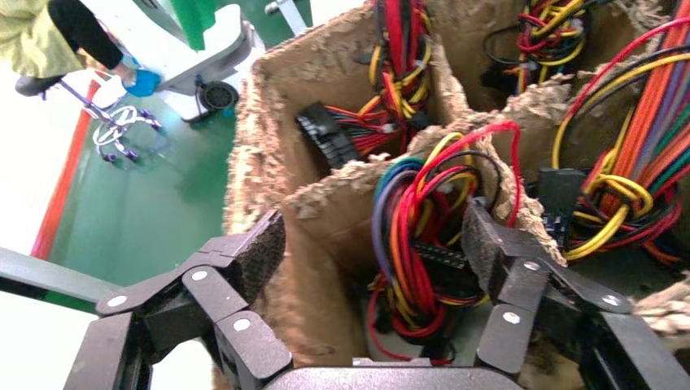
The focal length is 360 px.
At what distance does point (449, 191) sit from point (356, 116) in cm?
9.9

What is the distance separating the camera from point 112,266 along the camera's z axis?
166.1 cm

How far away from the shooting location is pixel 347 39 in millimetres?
215

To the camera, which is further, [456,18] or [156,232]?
[156,232]

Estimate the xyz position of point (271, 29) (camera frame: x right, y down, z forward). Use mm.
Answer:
(-478, -1066, 2219)

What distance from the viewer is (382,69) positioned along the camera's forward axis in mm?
200

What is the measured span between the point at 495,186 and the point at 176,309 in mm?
117

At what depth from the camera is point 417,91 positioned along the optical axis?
8.05 inches

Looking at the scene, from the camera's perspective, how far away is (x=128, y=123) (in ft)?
6.76

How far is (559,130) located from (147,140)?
2317 millimetres

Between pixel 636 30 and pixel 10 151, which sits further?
pixel 10 151

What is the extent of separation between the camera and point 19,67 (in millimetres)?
1471

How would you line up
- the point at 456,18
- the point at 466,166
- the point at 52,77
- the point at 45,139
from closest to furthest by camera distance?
the point at 466,166, the point at 456,18, the point at 52,77, the point at 45,139

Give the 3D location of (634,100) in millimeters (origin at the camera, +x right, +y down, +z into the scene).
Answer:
(117, -40, 143)

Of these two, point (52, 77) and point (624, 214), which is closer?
point (624, 214)

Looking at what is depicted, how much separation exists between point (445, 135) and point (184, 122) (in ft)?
6.95

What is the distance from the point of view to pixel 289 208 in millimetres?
177

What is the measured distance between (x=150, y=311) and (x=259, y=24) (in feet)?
8.41

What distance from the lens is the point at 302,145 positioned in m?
0.23

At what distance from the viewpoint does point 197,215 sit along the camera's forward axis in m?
1.57

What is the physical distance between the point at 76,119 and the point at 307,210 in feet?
8.96

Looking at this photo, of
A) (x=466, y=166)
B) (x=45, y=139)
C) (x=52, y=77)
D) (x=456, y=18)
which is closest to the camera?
(x=466, y=166)

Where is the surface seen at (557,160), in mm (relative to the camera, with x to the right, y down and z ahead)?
(98, -18, 164)
